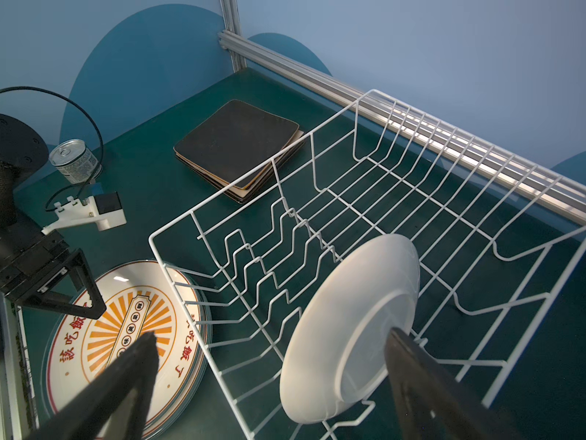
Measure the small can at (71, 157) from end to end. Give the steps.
Physical size ≈ 9.6 cm
Edge pixels: (61, 143), (88, 180)
Apparent size = √((88 − 61)² + (180 − 143)²) = 46 px
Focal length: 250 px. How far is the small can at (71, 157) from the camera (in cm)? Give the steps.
Distance = focal length × physical size ÷ apparent size = 250 × 9.6 ÷ 46 = 52.2 cm
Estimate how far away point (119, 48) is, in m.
0.609
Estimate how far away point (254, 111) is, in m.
0.579
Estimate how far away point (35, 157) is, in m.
0.239
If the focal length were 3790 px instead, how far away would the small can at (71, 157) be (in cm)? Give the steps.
Distance = focal length × physical size ÷ apparent size = 3790 × 9.6 ÷ 46 = 791.0 cm
